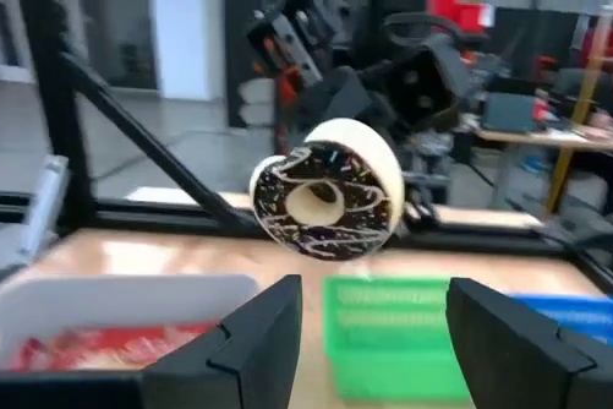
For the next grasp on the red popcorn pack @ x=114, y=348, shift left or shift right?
left
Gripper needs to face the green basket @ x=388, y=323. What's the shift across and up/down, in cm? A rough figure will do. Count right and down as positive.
+4, +18
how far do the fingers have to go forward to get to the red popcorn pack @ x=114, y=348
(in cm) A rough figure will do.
15
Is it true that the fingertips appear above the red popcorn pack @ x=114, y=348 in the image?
yes
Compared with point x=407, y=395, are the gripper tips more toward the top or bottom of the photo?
top
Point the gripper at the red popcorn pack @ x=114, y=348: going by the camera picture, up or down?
down
